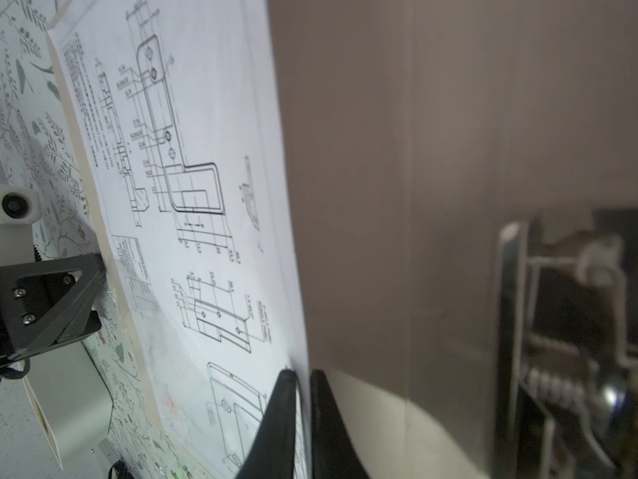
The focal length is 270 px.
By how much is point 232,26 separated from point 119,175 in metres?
0.12

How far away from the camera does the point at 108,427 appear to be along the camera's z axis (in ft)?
1.29

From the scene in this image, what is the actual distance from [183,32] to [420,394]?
0.14 meters

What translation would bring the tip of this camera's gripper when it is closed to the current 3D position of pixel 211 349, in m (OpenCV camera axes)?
(-0.054, 0.010, 0.054)

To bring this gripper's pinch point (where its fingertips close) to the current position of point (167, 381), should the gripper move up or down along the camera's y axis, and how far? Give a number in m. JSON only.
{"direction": "down", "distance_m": 0.056}

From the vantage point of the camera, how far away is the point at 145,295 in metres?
0.18

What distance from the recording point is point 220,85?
8.9cm

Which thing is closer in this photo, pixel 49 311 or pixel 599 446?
pixel 599 446

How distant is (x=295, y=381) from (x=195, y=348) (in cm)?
10.1

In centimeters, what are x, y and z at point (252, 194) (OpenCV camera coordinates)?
(-2.5, -1.6, 9.7)

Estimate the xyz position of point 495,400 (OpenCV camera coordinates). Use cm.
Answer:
(4.7, 4.0, 7.6)

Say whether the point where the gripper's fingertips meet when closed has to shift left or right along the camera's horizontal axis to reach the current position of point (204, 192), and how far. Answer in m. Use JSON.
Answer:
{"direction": "left", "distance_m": 0.042}

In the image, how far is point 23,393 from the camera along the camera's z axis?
465 millimetres

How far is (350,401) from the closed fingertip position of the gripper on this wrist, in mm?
23

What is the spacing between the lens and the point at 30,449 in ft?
1.61

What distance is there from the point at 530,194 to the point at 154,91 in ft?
0.45

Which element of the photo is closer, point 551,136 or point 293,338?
point 551,136

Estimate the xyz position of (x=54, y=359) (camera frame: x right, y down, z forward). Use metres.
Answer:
(-0.341, 0.145, 0.325)

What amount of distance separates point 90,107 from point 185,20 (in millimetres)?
110

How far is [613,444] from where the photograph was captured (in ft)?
0.22

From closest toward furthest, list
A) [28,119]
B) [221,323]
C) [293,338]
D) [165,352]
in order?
1. [293,338]
2. [221,323]
3. [165,352]
4. [28,119]

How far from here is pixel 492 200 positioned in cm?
6.3

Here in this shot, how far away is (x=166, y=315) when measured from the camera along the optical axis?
6.67 inches

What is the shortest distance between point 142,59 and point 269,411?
0.14 metres

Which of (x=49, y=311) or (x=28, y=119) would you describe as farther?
(x=28, y=119)

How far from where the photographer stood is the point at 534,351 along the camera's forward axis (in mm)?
68

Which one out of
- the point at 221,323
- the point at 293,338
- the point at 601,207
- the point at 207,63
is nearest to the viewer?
the point at 601,207
